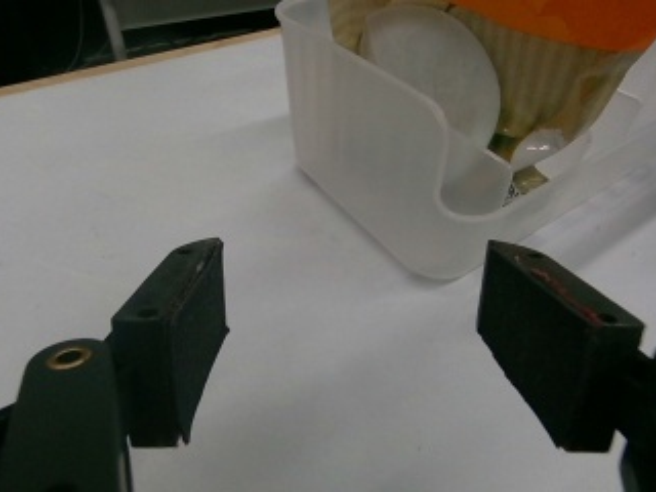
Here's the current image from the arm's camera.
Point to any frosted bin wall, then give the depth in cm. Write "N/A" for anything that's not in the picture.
column 367, row 154, 20.1 centimetres

